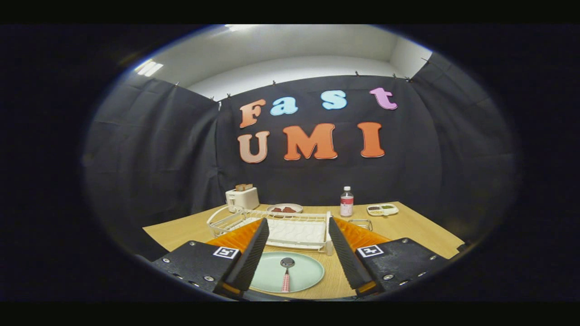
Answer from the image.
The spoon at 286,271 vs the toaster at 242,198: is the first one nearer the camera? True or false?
True.
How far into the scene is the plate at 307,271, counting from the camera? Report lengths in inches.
Approximately 11.2 in.
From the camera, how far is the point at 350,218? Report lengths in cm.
Approximately 64.2 cm.
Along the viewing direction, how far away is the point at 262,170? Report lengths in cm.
Approximately 102.1 cm.
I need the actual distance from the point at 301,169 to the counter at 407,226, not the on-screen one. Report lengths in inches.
Approximately 28.4 in.
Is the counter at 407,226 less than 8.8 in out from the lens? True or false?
False.
